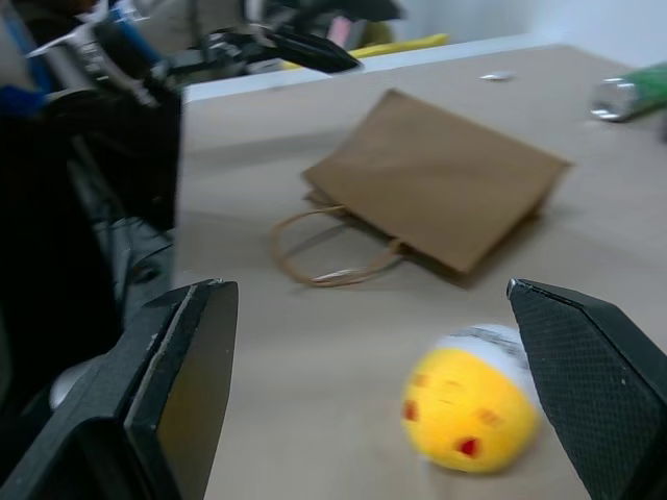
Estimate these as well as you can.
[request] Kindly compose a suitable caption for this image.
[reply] A gripper approaches a yellow and white plush toy on a table, with a brown paper bag lying beyond it.
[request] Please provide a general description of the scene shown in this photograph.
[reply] A robotic gripper with two dark fingers is positioned above a pale tabletop. A round yellow and white plush toy lies near the right finger, and a brown paper bag lies on its side further back. A green cylindrical object is partly visible at the right edge, while other equipment appears blurred in the upper left.
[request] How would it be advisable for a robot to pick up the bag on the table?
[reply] It would be advisable to grasp the bag gently by its looped handle and lift slowly, so as to avoid tearing or crushing the paper.
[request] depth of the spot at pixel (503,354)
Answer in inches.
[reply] 8.1 inches
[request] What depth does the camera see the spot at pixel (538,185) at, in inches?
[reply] 13.0 inches
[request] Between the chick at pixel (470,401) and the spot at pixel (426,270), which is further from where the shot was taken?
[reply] The spot at pixel (426,270)
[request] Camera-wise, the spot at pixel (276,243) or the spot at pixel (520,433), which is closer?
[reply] The spot at pixel (520,433)
